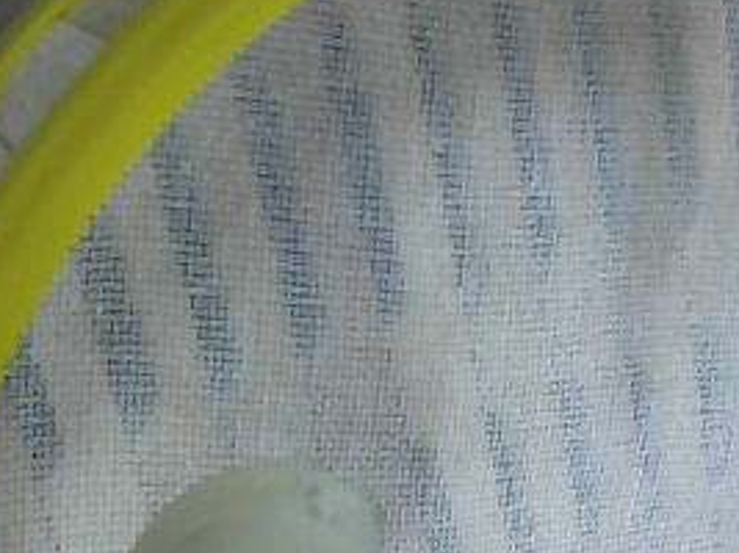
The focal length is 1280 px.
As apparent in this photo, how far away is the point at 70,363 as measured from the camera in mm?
178

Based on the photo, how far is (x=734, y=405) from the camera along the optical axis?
234 millimetres

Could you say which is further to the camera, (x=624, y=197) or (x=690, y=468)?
(x=690, y=468)

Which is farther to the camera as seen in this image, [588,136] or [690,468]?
[690,468]

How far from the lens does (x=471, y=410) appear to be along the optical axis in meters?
0.210

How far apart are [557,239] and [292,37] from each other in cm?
5.7

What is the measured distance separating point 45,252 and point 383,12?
69 millimetres

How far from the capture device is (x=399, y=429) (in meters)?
0.206

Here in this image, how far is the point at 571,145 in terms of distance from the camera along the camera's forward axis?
205 mm

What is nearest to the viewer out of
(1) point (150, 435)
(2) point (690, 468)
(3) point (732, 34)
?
(1) point (150, 435)

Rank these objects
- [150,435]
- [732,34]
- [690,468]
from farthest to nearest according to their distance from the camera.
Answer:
[690,468] > [732,34] > [150,435]

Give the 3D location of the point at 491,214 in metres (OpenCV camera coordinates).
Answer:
(0.019, -0.010, 0.203)

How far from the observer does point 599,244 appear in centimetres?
21.2

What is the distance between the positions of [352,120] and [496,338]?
4.5 cm

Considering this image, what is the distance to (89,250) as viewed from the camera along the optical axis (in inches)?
6.92

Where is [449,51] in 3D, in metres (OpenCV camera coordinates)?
(0.012, -0.034, 0.192)

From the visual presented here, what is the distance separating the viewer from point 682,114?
0.212m

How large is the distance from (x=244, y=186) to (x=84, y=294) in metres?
0.028

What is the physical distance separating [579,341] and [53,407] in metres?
0.088

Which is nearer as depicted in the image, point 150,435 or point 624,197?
point 150,435

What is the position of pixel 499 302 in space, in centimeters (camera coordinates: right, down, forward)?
(2.1, 0.4, 20.7)

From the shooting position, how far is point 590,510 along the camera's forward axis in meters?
0.226
